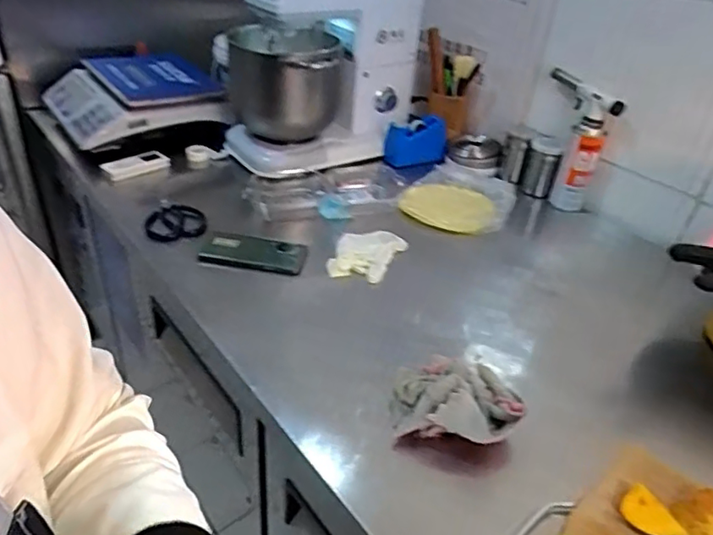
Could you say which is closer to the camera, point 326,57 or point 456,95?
point 326,57

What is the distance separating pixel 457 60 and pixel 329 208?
17.96 inches

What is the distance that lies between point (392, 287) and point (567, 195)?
17.70 inches

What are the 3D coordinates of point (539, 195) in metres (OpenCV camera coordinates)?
(0.375, -0.149, 1.155)

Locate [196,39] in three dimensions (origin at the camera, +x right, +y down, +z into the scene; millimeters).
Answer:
(-410, -584, 1440)

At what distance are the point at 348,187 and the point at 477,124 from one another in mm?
343

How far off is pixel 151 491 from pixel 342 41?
1009 millimetres

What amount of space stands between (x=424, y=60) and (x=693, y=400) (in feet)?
2.795

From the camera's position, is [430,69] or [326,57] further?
[430,69]

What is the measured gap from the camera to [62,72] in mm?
1264

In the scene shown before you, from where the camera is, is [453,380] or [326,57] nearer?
[453,380]

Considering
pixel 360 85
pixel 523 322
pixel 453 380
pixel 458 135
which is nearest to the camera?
pixel 453 380

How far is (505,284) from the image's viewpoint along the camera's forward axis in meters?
0.924

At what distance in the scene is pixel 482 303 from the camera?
87.4 cm

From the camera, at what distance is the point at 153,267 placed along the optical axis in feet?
2.838

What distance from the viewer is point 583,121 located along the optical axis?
40.83 inches

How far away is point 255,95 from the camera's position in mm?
1091

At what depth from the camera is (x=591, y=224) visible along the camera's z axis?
3.599 ft

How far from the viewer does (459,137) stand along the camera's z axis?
1295 millimetres

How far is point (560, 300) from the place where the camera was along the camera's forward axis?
882mm

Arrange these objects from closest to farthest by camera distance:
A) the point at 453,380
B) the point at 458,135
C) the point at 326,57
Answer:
1. the point at 453,380
2. the point at 326,57
3. the point at 458,135

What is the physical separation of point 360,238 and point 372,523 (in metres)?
0.506

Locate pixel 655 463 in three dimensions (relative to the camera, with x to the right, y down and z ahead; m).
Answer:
(0.325, 0.212, 0.609)
